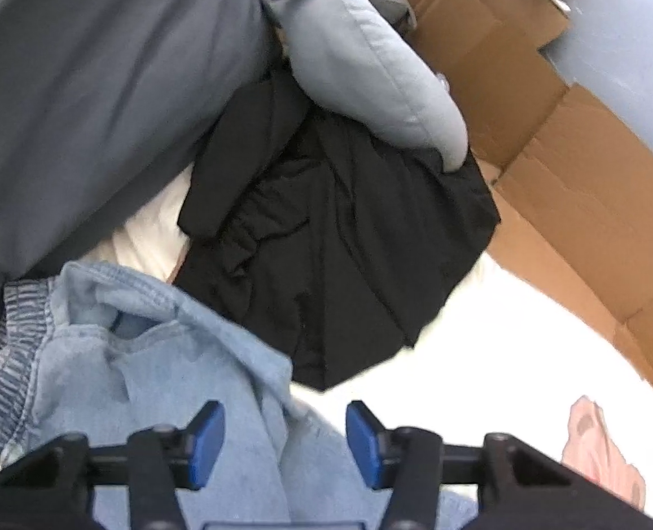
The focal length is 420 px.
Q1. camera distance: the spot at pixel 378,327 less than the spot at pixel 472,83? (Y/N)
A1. Y

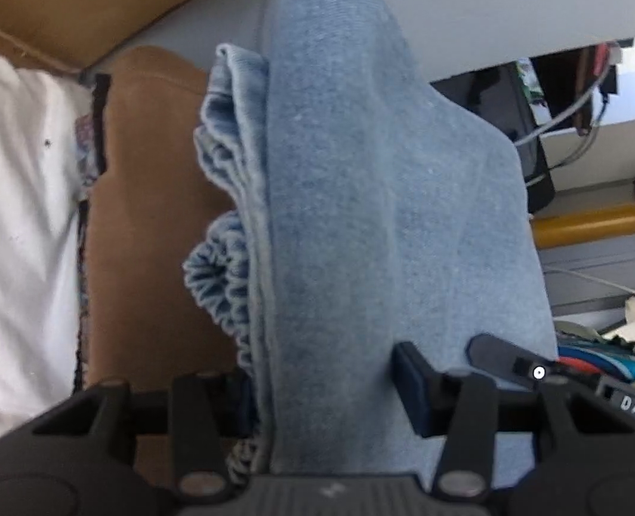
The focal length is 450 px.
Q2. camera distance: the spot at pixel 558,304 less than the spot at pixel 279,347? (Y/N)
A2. N

